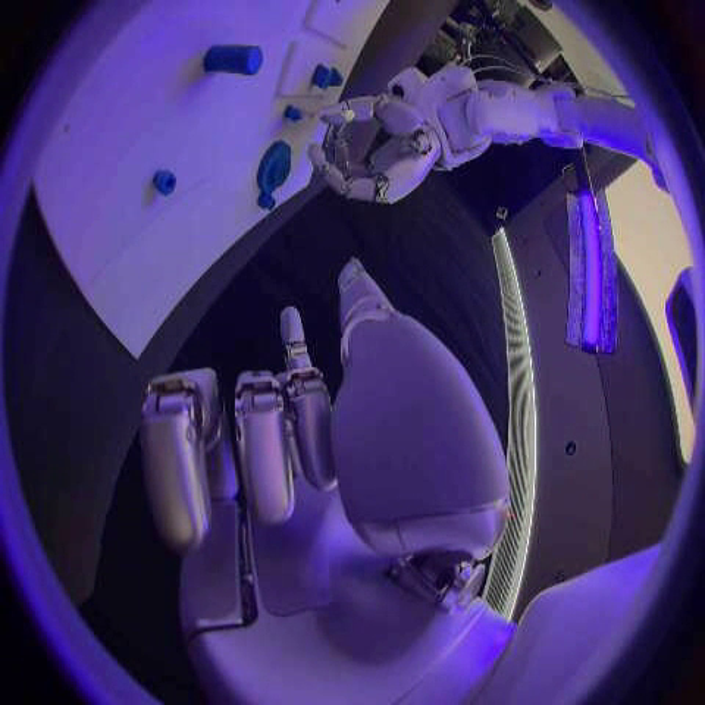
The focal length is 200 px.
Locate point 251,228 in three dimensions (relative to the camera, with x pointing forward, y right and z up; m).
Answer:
(0.281, -0.159, 0.164)

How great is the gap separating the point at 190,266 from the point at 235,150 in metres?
0.113

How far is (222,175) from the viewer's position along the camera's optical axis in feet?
0.477

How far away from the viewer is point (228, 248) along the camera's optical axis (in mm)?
251

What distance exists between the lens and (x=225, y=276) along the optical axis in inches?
11.38

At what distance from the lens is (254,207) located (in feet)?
0.778

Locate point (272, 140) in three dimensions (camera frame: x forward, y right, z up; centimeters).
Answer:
(17.6, -9.1, 20.5)

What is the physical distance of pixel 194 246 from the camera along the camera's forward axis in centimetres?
16.6

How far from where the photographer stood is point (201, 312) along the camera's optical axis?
0.876ft

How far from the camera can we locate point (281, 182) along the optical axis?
0.749ft

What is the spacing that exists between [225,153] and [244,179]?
53 mm

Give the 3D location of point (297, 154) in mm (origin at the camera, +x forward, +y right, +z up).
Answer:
(247, -80, 249)

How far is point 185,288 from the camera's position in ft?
0.610

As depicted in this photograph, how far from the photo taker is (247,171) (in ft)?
0.578
